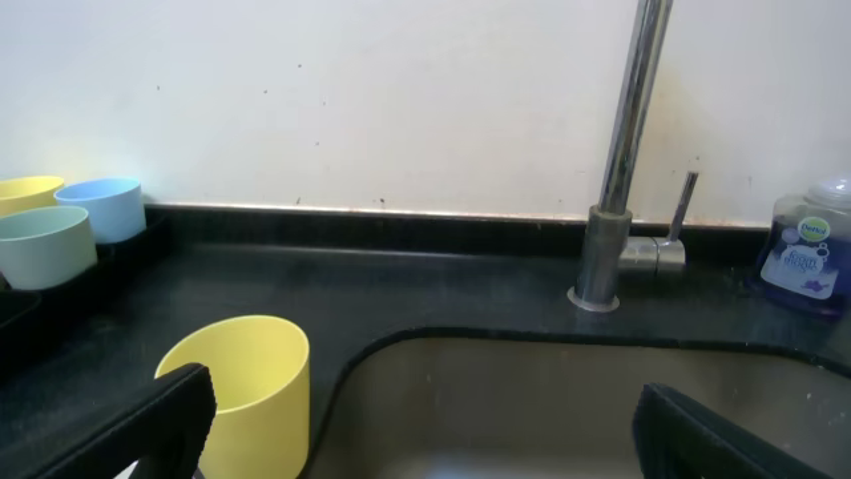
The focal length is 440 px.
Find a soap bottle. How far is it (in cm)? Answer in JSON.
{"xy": [802, 277], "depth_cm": 42.3}
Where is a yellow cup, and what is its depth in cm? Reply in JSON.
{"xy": [253, 347], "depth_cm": 26.7}
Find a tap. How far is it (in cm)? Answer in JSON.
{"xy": [616, 252], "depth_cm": 40.0}
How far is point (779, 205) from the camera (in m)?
0.45
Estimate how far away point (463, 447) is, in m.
0.32
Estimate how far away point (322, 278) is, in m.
0.47
